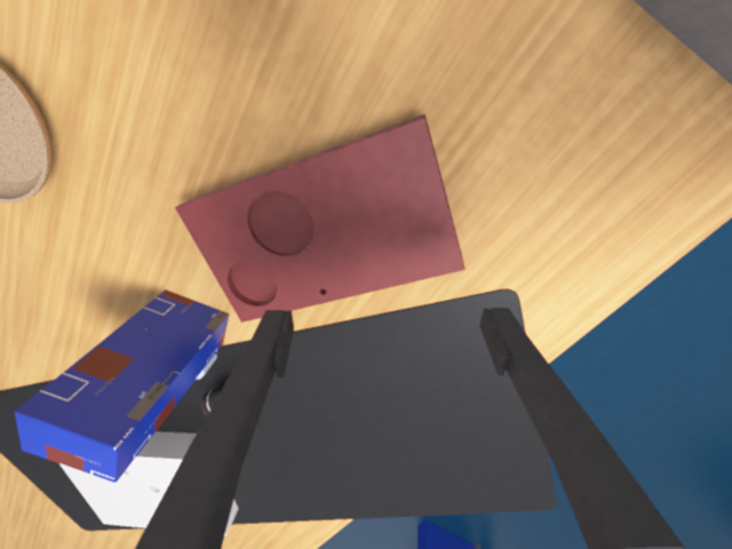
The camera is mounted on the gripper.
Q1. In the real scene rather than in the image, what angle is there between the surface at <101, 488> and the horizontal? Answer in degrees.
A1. 0 degrees

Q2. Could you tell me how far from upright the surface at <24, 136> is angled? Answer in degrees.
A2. 90 degrees

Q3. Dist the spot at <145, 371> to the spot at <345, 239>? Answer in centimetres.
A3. 15.4 cm

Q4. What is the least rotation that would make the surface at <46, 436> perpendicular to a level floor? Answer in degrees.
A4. 90 degrees

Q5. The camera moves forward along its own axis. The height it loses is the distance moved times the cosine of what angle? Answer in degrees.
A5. 29 degrees

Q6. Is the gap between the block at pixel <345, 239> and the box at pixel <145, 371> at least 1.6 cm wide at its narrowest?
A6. yes

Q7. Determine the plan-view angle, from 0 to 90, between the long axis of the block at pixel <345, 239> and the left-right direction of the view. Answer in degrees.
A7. 20 degrees

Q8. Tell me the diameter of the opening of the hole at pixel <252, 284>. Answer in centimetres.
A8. 3.7 cm

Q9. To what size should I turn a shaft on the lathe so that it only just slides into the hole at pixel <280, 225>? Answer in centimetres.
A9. 4.4 cm

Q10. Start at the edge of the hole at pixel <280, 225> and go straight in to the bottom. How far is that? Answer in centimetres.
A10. 0.4 cm

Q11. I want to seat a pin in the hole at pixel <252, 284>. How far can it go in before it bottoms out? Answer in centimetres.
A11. 0.7 cm

